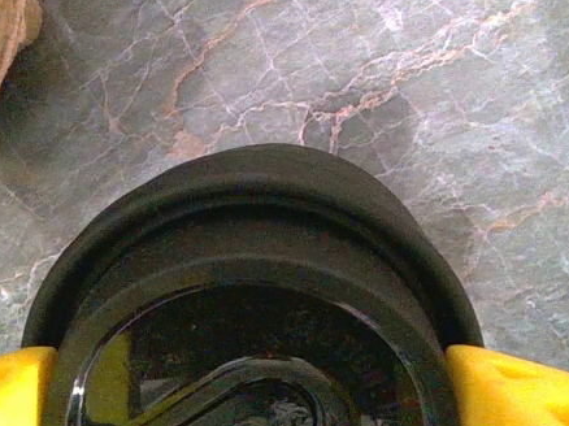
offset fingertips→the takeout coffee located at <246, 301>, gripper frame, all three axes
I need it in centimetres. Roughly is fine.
left: 0 / up: 2 / back: 1
